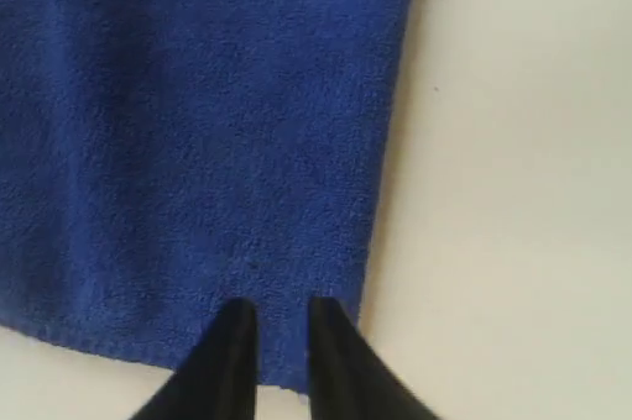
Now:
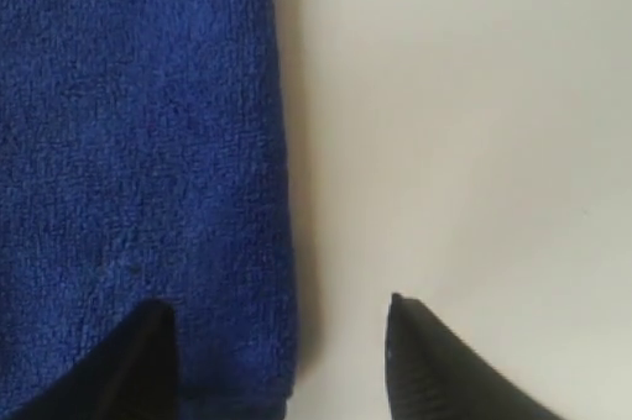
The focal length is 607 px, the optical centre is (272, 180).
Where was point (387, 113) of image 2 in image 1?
[538, 165]
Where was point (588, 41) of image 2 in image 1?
out of view
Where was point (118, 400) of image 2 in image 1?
on the gripper
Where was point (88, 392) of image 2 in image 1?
on the gripper
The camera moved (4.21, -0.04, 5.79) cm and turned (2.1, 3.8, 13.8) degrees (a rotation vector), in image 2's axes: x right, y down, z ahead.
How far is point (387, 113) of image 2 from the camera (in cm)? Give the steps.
In image 1: (538, 165)
Lens distortion: small
Without the rotation = (538, 165) rotated by (-2.1, -3.8, -13.8) degrees = (483, 131)
Parallax in x = 483 − 387 = 96 px
Pixels from centre = 483 − 272 = 211 px
Depth = (focal length × move right − pixels from centre × move ahead) / parallax = (607 × 4.21 − 211 × 5.79) / 96 = (2555.47 − 1221.69) / 96 = 1333.78 / 96 = 13.9 cm
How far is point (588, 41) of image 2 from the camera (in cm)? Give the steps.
In image 1: out of view, so can't triangulate
Depth by eye ≈ 14.3 cm
